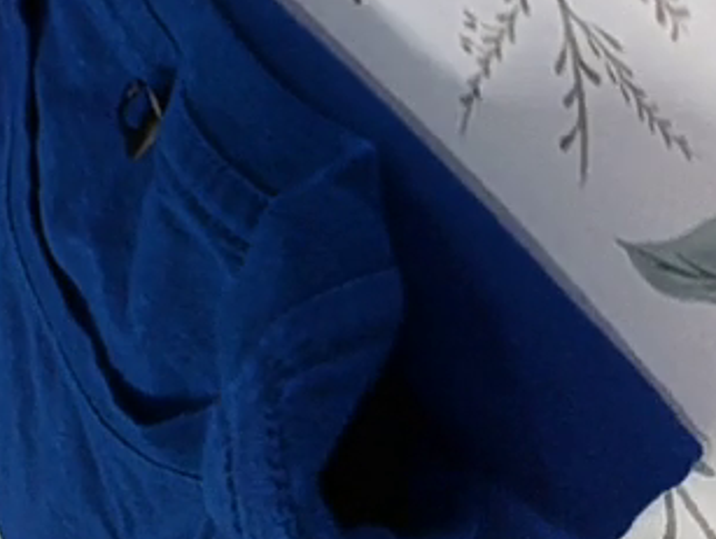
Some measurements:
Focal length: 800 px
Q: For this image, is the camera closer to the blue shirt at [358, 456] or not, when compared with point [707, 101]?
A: no
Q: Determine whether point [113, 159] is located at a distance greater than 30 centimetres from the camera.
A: no
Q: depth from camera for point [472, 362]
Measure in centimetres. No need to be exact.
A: 13 centimetres
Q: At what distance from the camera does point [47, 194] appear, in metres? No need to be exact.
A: 0.19 metres
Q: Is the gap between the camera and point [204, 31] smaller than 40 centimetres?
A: yes
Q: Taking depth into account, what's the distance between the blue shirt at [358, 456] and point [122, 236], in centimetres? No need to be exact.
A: 8 centimetres
